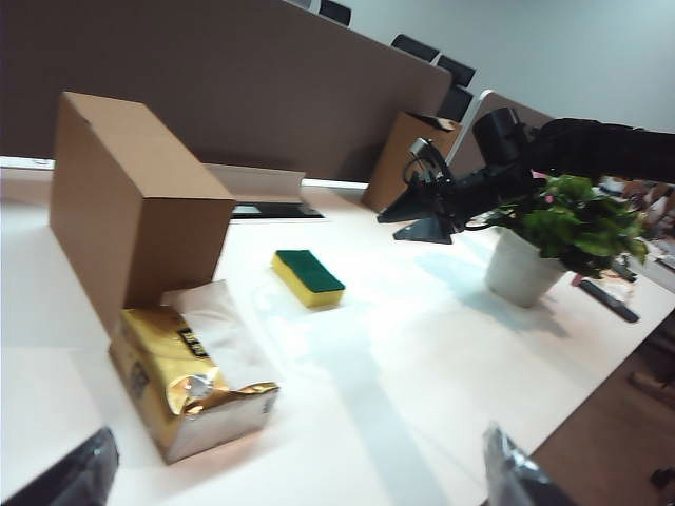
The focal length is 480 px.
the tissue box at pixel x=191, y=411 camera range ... 381 millimetres
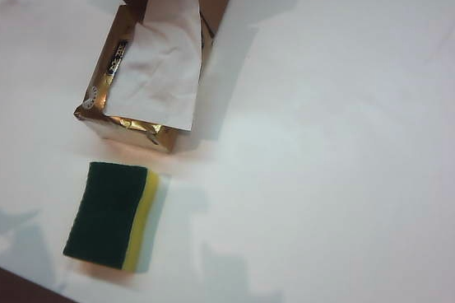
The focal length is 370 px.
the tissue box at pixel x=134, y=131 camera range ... 359 millimetres
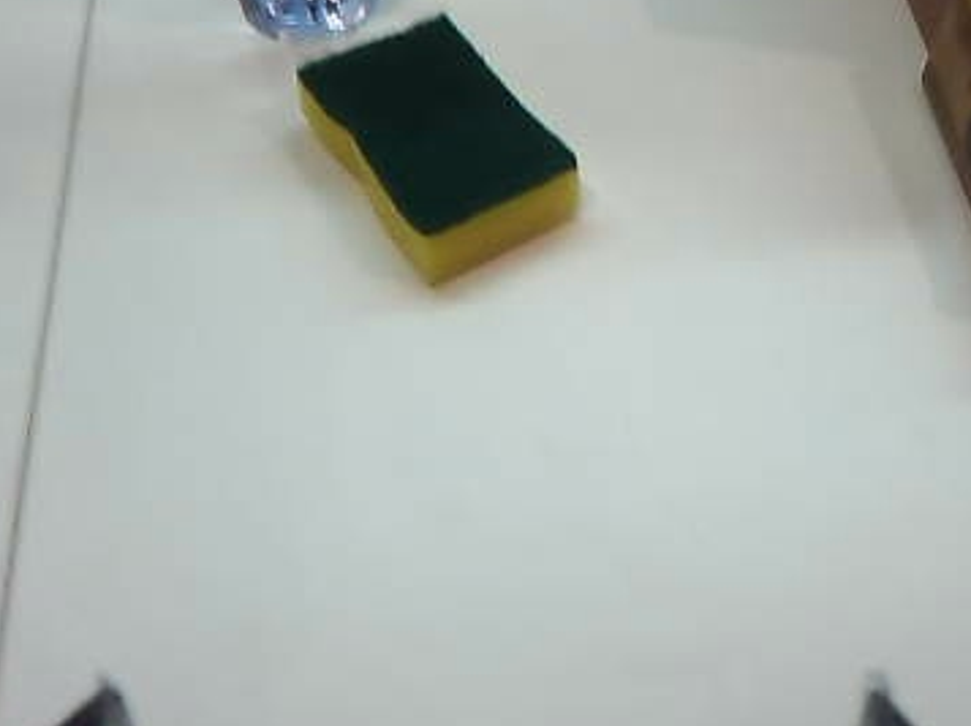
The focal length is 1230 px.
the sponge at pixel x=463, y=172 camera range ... 464 millimetres
